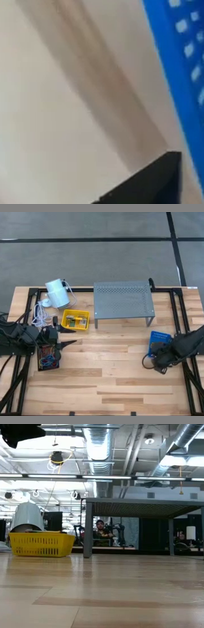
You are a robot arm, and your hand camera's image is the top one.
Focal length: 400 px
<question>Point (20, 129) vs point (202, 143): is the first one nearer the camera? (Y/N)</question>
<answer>N</answer>
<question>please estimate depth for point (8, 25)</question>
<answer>About 16.4 centimeters</answer>
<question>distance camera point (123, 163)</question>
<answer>About 17.0 centimeters</answer>
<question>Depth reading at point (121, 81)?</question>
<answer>About 16.1 centimeters</answer>
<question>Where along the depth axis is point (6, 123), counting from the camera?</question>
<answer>About 17.5 centimeters</answer>
